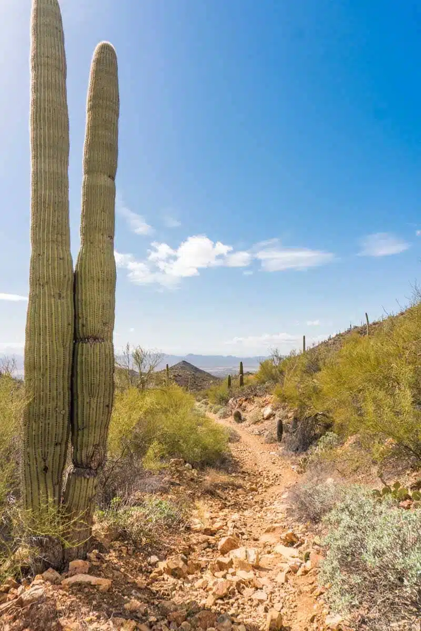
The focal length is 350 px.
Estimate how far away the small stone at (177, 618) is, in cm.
314.3
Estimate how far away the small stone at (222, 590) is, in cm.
358.2
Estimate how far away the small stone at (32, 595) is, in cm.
305.7
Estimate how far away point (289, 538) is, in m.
4.805
